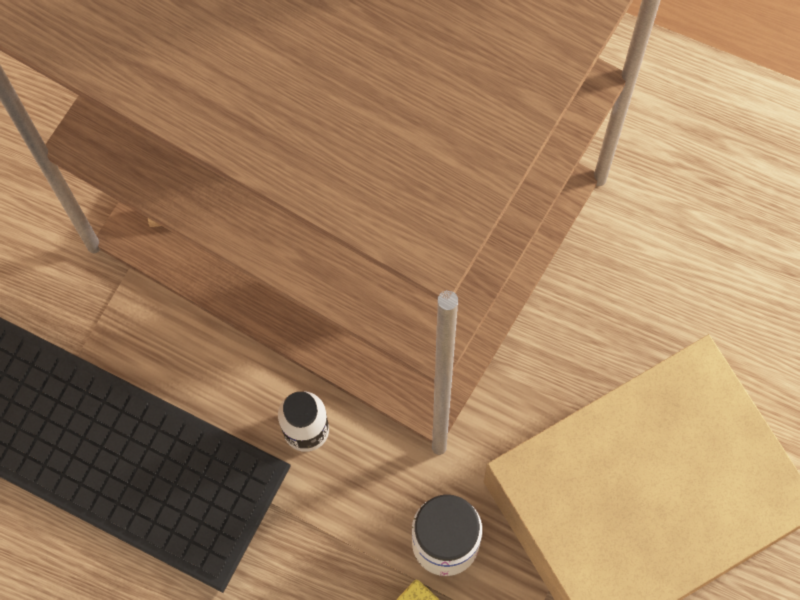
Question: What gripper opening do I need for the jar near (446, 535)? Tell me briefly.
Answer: I'd put it at 0.06 m.

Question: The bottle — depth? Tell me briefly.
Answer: Around 1.64 m.

